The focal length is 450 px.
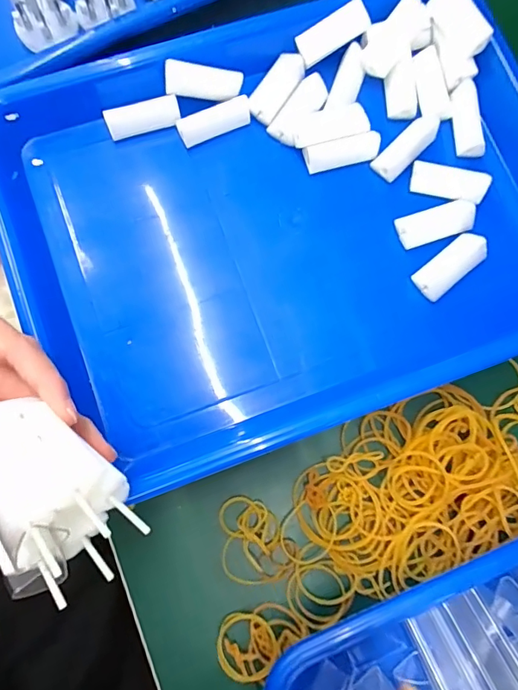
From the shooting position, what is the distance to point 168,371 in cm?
26.4

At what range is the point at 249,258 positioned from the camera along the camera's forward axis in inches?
11.01

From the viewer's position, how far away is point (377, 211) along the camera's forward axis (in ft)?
0.931

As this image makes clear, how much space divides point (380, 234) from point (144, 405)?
17.7 centimetres

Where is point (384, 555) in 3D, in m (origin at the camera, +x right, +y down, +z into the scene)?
(0.069, 0.116, 0.250)

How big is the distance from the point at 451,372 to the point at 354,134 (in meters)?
0.159

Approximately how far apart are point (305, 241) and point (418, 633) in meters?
0.232

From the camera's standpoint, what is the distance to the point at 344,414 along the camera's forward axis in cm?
24.1

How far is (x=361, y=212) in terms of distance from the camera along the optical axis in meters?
0.285

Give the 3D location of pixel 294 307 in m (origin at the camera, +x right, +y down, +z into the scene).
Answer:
(0.022, -0.023, 0.277)

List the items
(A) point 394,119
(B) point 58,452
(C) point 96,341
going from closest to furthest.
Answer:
(B) point 58,452, (C) point 96,341, (A) point 394,119

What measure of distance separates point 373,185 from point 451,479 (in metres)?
0.182

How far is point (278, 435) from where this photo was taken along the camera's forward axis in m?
0.238

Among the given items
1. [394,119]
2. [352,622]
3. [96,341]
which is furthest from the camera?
[394,119]

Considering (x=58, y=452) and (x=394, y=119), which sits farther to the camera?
(x=394, y=119)

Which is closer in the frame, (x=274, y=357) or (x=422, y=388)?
(x=422, y=388)

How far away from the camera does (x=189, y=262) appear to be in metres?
0.277

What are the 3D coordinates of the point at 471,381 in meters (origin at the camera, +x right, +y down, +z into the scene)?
(0.131, 0.022, 0.278)

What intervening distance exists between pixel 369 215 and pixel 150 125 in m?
0.150

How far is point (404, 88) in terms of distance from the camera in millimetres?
292

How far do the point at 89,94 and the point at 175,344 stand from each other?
0.540 ft

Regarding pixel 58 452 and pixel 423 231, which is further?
pixel 423 231

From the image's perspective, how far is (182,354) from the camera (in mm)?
265
